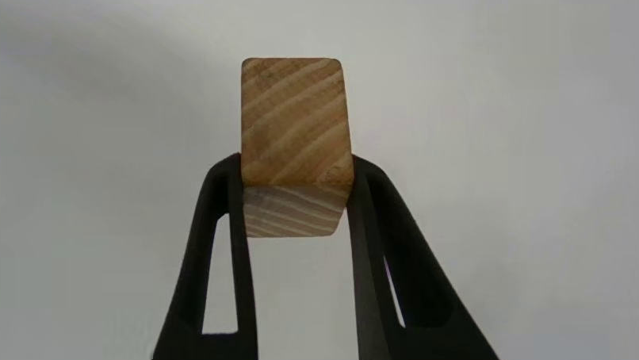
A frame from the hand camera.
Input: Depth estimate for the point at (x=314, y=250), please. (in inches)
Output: The camera is 12.3 inches from the point at (x=314, y=250).
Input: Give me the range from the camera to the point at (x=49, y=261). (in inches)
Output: Depth: 10.4 inches.
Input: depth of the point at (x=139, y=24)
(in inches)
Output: Roughly 9.7 inches from the viewpoint.
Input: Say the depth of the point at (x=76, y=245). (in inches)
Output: The camera is 10.5 inches from the point at (x=76, y=245).
